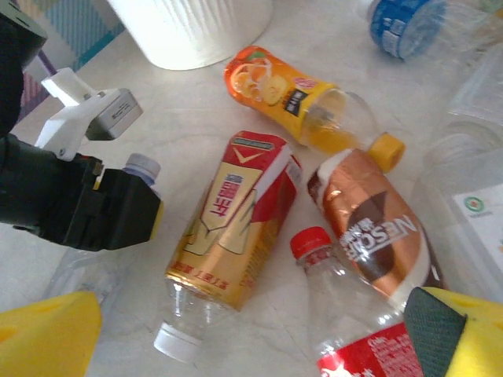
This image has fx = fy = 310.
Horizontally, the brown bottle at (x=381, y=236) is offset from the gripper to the right.
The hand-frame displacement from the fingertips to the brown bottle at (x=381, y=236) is 8.5 cm right, 4.3 cm down and 9.8 cm forward.
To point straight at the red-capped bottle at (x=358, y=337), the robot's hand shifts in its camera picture down.
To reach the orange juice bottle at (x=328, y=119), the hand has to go right.
